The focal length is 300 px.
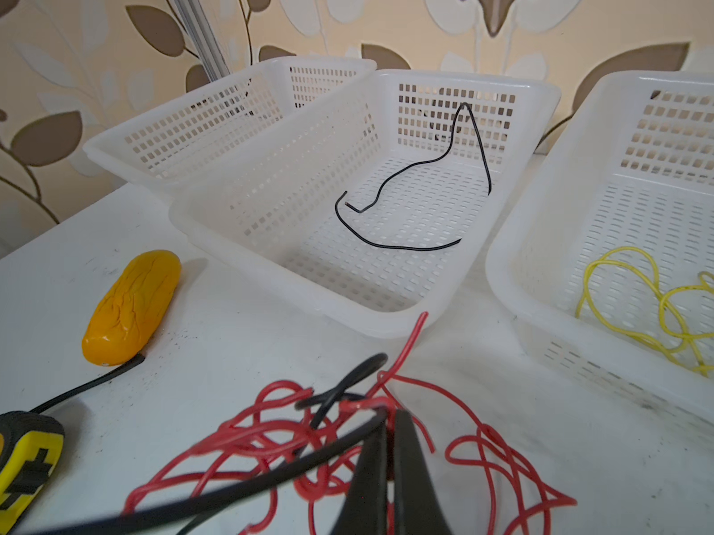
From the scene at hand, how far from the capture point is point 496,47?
15.10 inches

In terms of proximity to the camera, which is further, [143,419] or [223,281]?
[223,281]

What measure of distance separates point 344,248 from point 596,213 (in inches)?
11.18

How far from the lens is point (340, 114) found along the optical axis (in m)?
0.40

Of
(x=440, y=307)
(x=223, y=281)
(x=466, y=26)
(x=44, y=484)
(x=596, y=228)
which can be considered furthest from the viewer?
(x=466, y=26)

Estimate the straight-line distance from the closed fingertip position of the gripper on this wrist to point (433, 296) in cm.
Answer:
8.3

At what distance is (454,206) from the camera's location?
1.179 ft

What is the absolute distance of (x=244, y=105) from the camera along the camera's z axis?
1.819ft

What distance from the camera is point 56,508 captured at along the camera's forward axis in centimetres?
24.7

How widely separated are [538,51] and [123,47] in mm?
697

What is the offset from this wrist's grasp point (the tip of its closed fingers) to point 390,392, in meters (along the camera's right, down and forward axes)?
(0.019, 0.045, 0.147)

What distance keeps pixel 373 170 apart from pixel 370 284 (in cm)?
20.5

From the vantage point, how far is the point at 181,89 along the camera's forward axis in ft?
2.22

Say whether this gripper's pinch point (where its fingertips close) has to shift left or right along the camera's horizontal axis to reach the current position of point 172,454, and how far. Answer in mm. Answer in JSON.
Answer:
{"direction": "left", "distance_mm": 149}

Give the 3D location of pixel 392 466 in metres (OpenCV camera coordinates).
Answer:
(0.010, 0.048, 0.079)

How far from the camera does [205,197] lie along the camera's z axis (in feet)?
0.97

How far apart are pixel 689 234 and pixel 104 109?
2.876 feet

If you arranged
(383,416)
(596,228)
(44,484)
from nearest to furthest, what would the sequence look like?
(383,416)
(44,484)
(596,228)

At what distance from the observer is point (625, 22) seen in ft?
0.98

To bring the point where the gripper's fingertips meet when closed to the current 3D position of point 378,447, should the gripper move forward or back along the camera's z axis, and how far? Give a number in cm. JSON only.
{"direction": "back", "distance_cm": 1.8}

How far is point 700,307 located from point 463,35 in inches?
15.87

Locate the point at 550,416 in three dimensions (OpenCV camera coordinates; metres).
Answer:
(0.139, 0.100, 0.204)

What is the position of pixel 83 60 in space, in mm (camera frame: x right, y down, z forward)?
(-451, -325, 548)

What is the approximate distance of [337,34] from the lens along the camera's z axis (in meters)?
0.50

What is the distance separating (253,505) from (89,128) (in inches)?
25.98

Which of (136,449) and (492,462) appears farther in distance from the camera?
(136,449)
